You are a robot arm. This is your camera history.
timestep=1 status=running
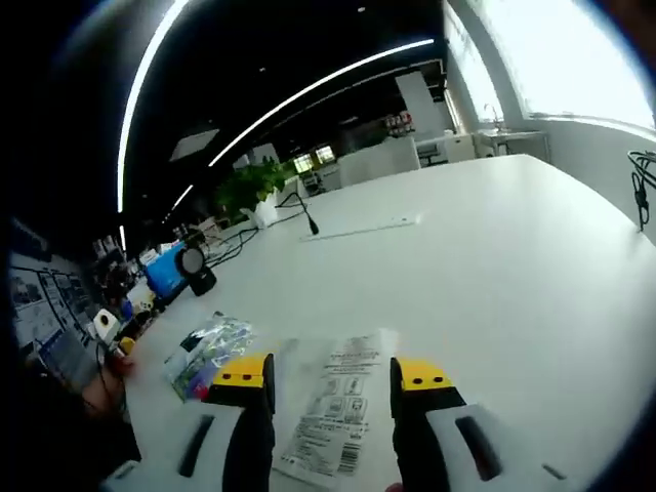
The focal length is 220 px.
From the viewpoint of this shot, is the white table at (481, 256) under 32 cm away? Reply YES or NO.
YES.

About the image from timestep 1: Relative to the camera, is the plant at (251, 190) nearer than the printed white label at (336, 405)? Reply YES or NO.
NO.

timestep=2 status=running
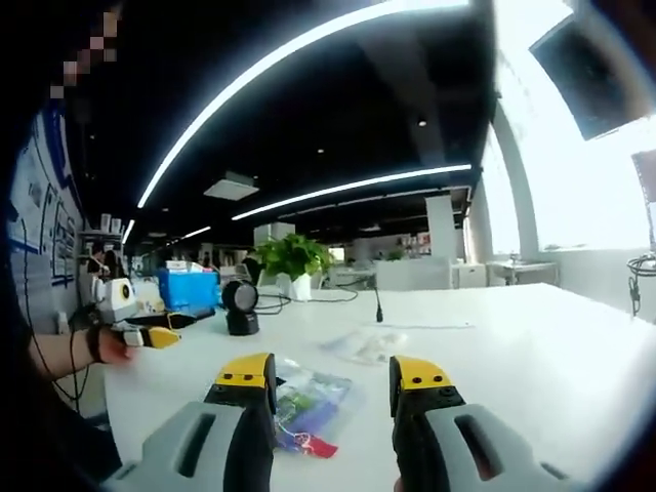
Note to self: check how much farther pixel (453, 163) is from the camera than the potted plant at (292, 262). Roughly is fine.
243 cm.

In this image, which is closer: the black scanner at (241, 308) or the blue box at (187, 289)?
The black scanner.

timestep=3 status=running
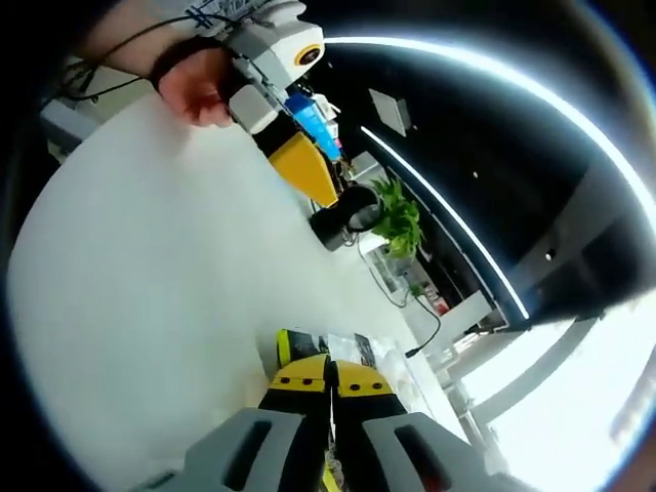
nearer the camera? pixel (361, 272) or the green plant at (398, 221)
Pixel (361, 272).

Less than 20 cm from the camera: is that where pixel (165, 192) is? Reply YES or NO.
YES.

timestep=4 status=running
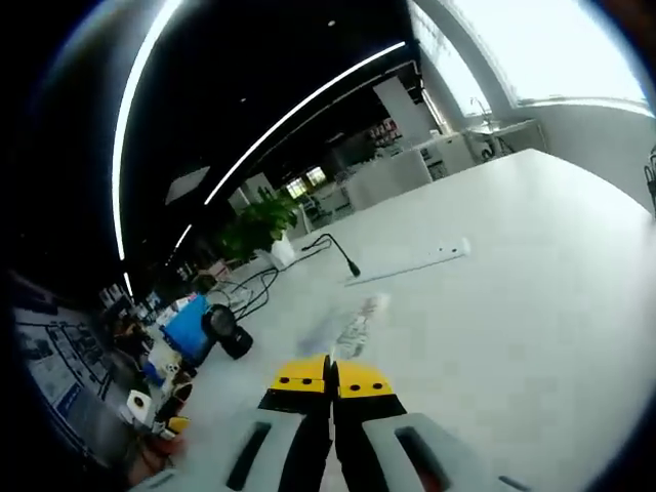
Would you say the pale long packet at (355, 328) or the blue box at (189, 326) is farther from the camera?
The blue box.

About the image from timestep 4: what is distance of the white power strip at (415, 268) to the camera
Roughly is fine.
41 cm.

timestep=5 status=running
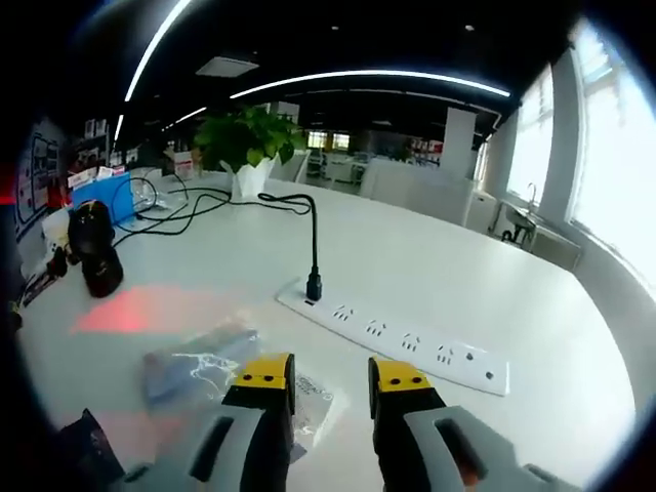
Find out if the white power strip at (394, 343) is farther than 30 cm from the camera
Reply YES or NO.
NO.

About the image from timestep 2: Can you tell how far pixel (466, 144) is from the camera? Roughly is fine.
278 cm.

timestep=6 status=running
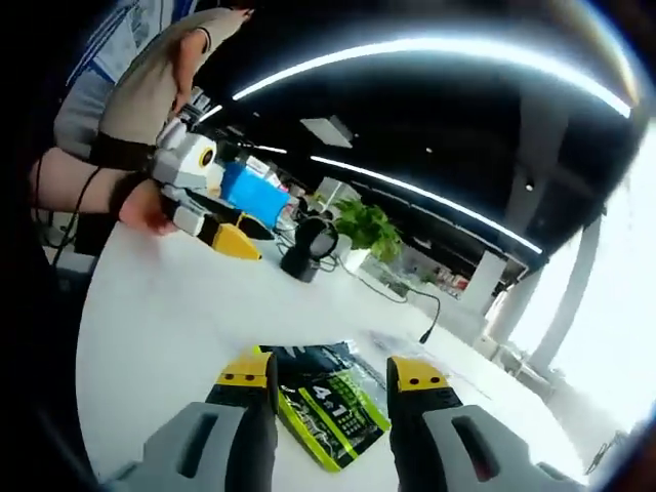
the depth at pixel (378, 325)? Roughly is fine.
45 cm.

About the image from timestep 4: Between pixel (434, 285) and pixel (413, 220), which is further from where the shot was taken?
Pixel (413, 220).

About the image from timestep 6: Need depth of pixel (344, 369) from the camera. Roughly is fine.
21 cm.

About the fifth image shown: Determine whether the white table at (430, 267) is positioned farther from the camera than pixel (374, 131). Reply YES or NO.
NO.

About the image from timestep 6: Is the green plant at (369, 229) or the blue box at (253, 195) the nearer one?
The blue box.

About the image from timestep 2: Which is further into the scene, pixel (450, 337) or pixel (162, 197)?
Pixel (162, 197).

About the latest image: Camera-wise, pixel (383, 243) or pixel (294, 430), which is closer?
Pixel (294, 430).

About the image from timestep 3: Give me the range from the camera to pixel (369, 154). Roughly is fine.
501 cm.

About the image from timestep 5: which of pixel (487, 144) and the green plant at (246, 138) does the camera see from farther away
Pixel (487, 144).

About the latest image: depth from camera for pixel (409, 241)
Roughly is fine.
577 cm.

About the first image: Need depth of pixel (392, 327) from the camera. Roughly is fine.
20 cm.

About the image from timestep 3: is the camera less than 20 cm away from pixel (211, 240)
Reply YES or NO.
YES.

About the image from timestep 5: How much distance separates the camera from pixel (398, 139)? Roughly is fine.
464 cm.

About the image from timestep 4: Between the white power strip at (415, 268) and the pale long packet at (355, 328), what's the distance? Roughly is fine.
17 cm.

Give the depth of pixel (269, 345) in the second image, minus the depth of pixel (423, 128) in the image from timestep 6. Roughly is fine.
-208 cm.

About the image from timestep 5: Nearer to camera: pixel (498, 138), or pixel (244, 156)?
Pixel (244, 156).

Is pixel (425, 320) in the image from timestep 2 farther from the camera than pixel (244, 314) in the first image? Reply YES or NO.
YES.

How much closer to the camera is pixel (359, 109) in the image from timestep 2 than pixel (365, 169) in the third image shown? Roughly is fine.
266 cm.

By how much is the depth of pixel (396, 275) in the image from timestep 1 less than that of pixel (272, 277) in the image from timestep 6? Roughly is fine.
9 cm.

